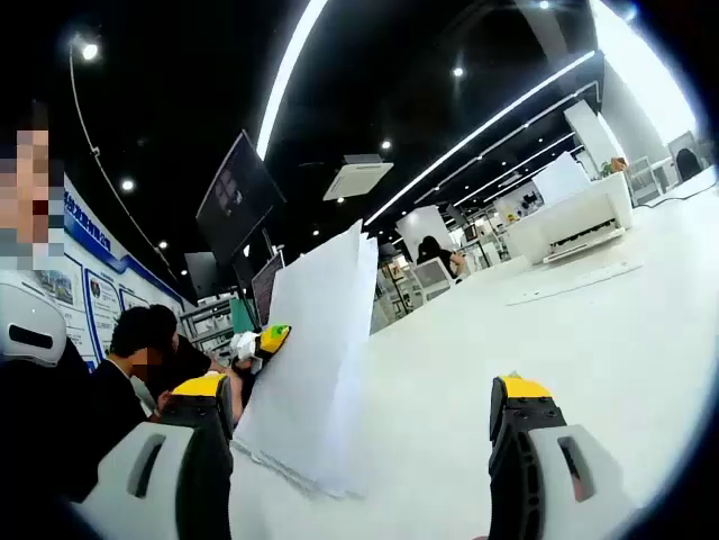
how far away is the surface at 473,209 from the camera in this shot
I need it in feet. 18.3ft
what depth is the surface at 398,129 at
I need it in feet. 9.6ft
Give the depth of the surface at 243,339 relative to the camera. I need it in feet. 1.2ft
